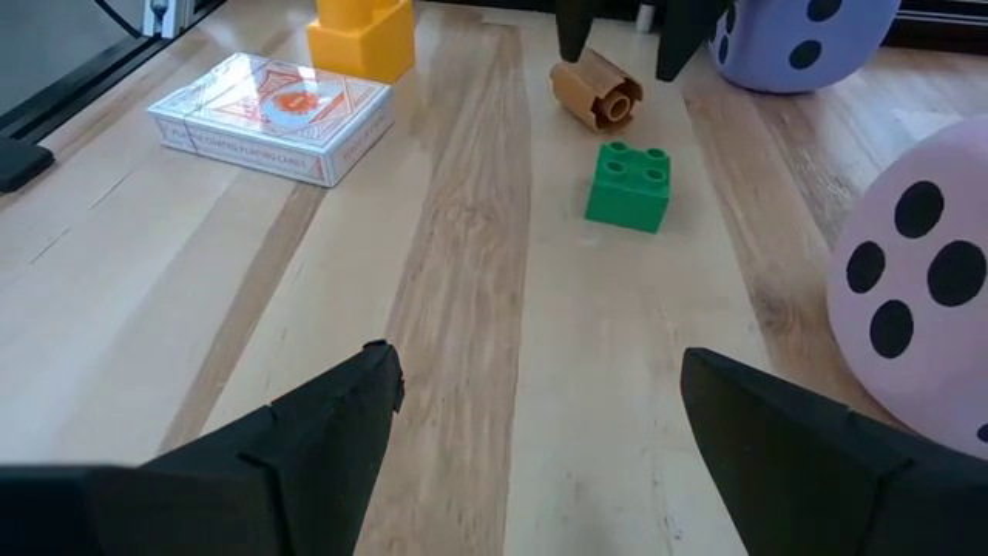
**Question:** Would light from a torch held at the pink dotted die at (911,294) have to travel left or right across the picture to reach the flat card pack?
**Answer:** Left.

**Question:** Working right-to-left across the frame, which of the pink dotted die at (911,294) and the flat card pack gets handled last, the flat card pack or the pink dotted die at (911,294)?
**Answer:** The flat card pack.

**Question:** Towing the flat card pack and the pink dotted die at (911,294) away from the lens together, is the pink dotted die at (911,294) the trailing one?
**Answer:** Yes.

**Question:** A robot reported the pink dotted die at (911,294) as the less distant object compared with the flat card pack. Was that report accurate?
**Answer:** Yes.

